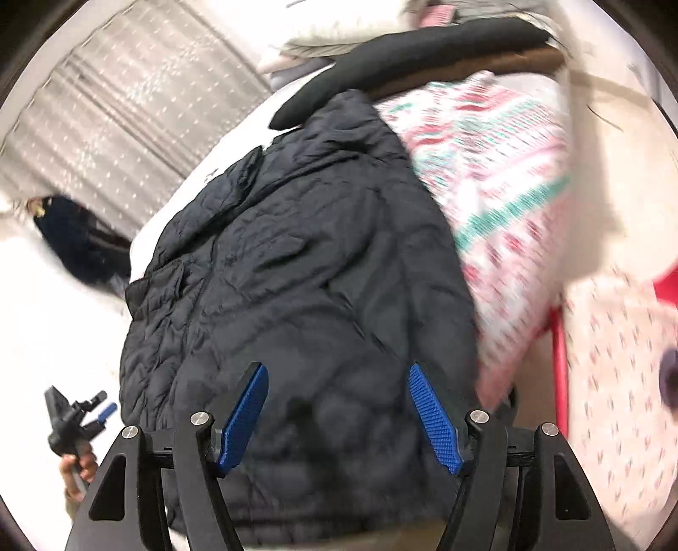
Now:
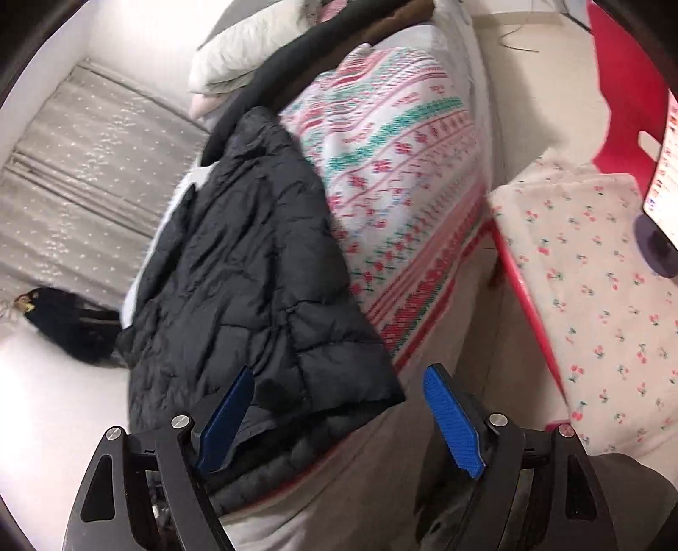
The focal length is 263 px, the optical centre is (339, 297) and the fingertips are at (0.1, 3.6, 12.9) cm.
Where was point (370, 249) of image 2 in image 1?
[492, 339]
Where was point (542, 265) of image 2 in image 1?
[587, 370]
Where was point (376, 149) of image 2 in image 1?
[513, 221]
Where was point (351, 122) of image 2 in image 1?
[482, 168]
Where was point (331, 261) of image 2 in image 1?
[460, 340]
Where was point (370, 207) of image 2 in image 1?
[500, 292]
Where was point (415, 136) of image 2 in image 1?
[544, 219]
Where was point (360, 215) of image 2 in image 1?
[493, 300]
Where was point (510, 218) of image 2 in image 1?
[578, 318]
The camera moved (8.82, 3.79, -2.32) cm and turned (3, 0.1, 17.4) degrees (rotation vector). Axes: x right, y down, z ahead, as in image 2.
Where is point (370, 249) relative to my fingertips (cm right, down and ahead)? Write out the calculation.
In image 1: (492, 339)
Lens distortion: too large to triangulate
Depth ~ 18.3 cm
Right of the camera = (x - centre x) * depth / focal length = (370 - 339) * 18.3 / 263 = 2.2 cm
Down from the camera = (y - centre y) * depth / focal length = (249 - 297) * 18.3 / 263 = -3.3 cm
Offset = (right, down, depth) - fingertips = (2.2, -3.3, 18.3) - (0.1, 3.6, 12.9) = (2.1, -6.9, 5.4) cm
Is that point where the fingertips would close? no
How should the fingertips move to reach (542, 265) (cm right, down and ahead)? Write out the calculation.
In image 1: (587, 370)
Lens distortion: too large to triangulate
Depth ~ 20.5 cm
Right of the camera ~ 20.5 cm
Down from the camera ~ -3.3 cm
Offset = (right, down, depth) - fingertips = (20.5, -3.3, 20.5) - (0.1, 3.6, 12.9) = (20.4, -6.9, 7.6) cm
Is that point where the fingertips would close? no
